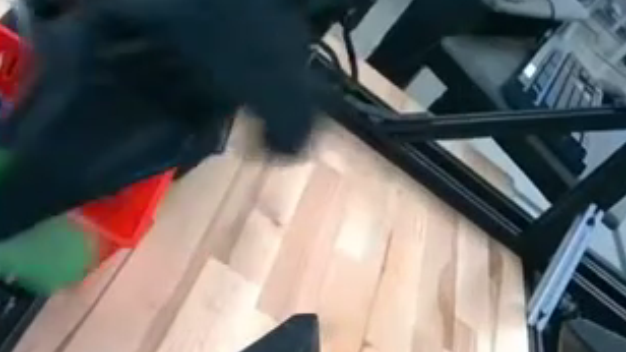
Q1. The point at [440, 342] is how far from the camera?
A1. 54.8 centimeters.

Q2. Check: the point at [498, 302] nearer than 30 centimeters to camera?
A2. Nope.

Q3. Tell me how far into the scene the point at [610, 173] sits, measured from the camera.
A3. It's about 67.7 centimeters away.

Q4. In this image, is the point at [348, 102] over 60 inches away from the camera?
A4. Nope.

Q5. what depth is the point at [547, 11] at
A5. Close to 108.1 centimeters.

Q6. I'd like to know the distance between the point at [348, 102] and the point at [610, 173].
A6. 29.0 centimeters or so.

